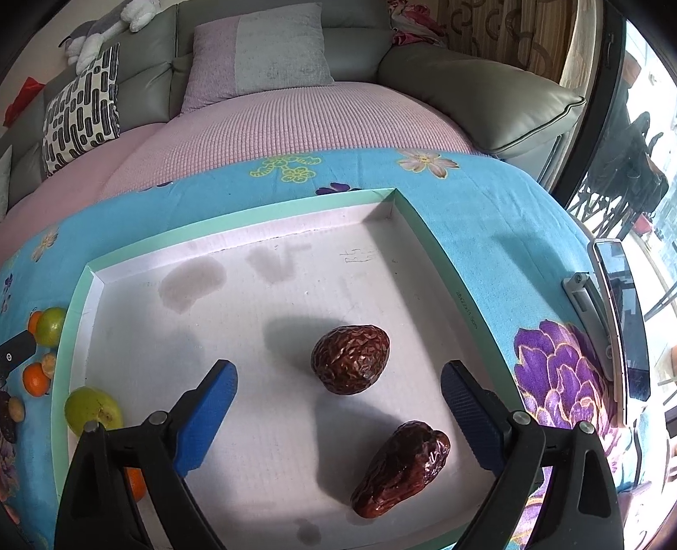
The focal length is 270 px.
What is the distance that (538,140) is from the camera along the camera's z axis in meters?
0.339

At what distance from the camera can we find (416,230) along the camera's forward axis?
18.6 cm

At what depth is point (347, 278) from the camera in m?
0.182

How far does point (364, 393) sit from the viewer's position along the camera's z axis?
133mm

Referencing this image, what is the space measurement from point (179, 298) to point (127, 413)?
9.4 centimetres

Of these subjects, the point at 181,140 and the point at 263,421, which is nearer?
the point at 263,421

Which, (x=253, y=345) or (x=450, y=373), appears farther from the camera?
(x=253, y=345)

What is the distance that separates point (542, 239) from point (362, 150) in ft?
0.768

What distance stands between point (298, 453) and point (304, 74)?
709mm

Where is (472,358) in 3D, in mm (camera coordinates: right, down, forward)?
(80, 49, 138)

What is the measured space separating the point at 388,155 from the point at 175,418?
323 mm

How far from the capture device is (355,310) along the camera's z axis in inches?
6.52

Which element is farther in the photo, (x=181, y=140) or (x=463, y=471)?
(x=181, y=140)

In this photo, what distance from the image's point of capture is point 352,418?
12.4 cm

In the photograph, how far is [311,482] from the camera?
10.2cm

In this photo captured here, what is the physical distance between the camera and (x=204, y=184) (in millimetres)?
264

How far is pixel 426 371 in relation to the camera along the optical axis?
0.458 ft

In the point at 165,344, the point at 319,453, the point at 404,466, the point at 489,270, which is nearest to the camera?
the point at 404,466

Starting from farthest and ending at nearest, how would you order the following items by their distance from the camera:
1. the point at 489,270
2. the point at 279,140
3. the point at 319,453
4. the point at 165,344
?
the point at 279,140, the point at 489,270, the point at 165,344, the point at 319,453

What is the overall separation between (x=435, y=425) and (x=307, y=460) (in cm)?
7.1

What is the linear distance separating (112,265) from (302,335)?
18.3cm

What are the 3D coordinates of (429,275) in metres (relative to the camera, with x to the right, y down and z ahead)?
(0.063, 0.000, 0.176)

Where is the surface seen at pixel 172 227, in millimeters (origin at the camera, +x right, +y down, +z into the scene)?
(-163, -49, 221)
